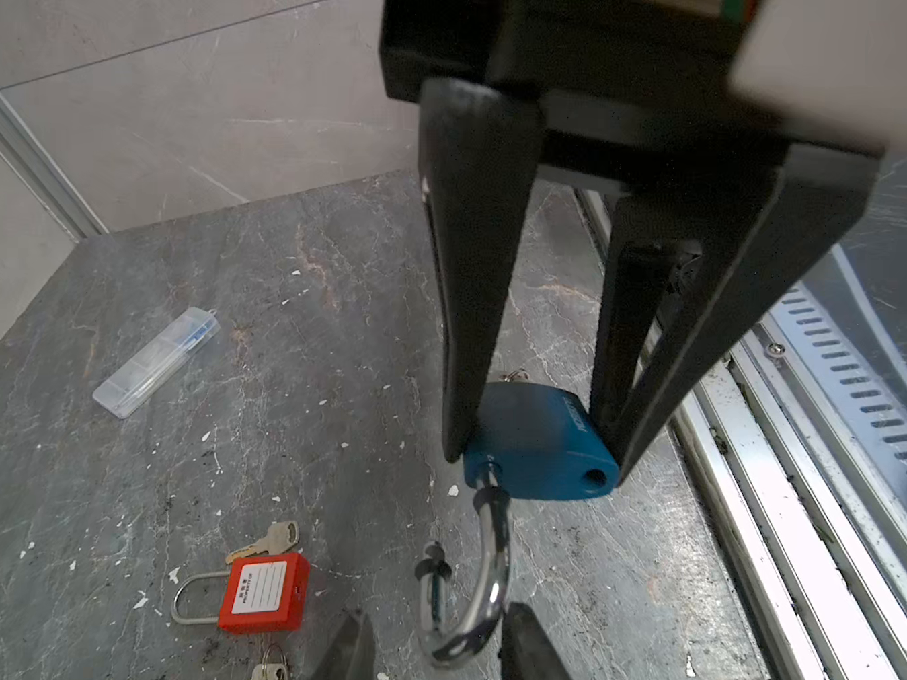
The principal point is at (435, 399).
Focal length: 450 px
Operator: Report the 3D vector pointing from the gripper's fingertips to the blue padlock. Axes: x forward, y right, z down. Units: inches.
Robot: (0.5, 1.0, -1.4)
